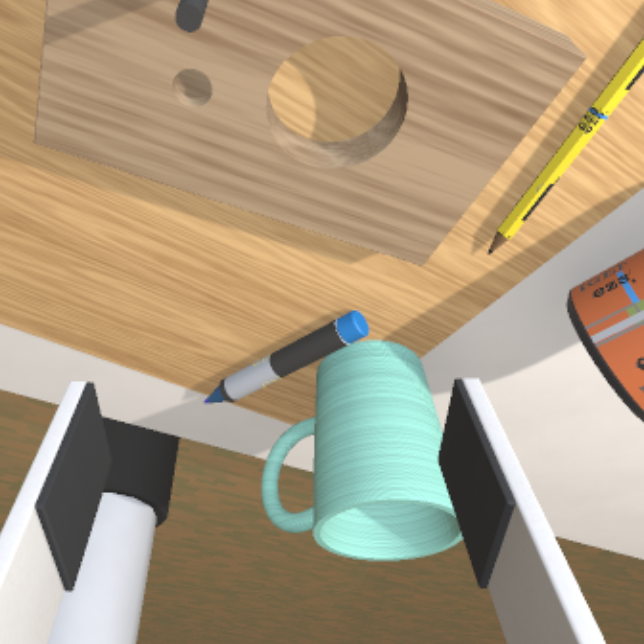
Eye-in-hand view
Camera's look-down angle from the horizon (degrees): 41
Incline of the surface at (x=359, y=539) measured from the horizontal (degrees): 88
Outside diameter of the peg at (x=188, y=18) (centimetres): 0.7
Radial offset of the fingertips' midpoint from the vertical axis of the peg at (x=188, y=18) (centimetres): 5.5
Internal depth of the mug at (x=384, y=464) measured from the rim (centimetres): 8.8
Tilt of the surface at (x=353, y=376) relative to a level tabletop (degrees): 86
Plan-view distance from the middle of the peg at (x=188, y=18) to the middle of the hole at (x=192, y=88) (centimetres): 3.7
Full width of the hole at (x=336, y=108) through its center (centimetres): 4.9
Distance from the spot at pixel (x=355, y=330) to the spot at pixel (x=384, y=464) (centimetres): 6.7
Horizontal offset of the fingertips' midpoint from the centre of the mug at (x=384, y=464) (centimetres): 18.2
